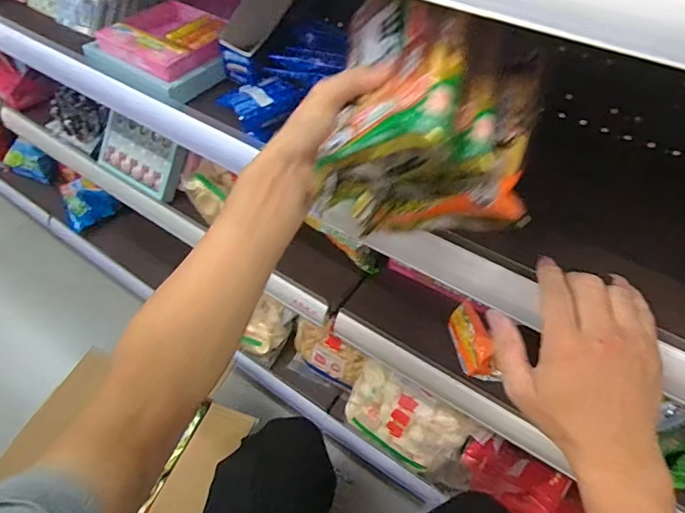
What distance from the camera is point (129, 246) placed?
50.37 inches

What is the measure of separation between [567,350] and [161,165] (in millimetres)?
705

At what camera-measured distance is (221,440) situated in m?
0.783

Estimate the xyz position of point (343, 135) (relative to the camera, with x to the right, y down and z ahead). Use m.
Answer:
(0.001, -0.085, 0.329)

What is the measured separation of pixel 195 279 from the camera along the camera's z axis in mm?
381

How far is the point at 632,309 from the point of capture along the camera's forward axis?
34.3cm

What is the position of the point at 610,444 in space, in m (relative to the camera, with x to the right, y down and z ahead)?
(0.176, 0.124, 0.312)

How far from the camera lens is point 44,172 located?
1.220 metres

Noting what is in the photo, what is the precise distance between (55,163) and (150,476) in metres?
1.131

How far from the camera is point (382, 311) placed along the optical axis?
0.709 m

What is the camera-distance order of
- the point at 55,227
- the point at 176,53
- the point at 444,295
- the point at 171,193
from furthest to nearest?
the point at 55,227 → the point at 171,193 → the point at 444,295 → the point at 176,53

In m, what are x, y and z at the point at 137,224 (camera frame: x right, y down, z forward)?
(-0.543, -0.085, 1.256)

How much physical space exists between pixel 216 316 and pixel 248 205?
0.307 ft

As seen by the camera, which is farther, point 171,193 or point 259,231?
point 171,193

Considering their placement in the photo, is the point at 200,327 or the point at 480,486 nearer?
the point at 200,327

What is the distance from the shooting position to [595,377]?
1.038 feet

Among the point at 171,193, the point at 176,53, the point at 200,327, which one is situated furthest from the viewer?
the point at 171,193

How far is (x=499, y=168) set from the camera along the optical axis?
1.099 ft

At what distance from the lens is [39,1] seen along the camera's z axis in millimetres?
727

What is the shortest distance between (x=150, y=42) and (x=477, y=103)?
17.82 inches

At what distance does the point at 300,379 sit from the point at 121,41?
65.0 cm

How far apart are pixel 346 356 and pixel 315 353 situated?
0.075 meters
